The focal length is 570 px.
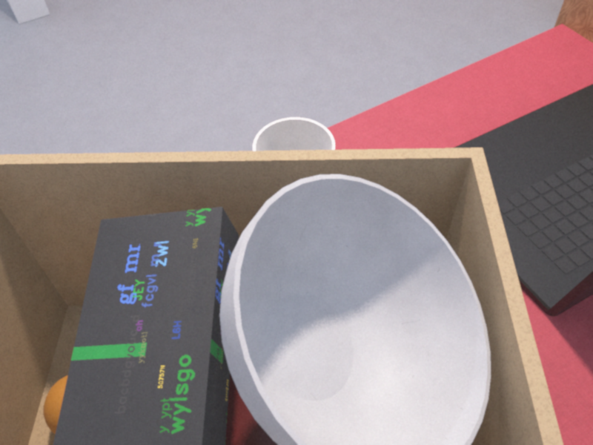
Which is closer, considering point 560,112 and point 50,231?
point 50,231

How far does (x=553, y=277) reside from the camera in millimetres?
600

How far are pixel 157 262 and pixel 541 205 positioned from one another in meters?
0.472

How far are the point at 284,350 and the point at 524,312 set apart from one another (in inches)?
5.93

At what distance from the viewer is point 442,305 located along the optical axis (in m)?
0.391

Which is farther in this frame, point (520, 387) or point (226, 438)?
point (226, 438)

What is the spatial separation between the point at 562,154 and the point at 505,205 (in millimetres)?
120

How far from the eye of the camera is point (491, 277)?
1.248 ft

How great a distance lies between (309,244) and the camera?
39.2cm

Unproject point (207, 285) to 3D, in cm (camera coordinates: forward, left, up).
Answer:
(36.1, 5.7, -4.0)

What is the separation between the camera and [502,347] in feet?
1.176

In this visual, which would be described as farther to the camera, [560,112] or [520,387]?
[560,112]

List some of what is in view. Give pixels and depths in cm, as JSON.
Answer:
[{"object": "bowl", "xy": [353, 321], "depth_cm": 40.6}]

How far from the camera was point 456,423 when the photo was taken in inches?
13.45

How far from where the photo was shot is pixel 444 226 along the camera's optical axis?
491mm

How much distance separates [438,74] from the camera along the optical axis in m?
1.991

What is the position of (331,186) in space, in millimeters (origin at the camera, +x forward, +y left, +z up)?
(361, -22, 23)

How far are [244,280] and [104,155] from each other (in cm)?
16.6
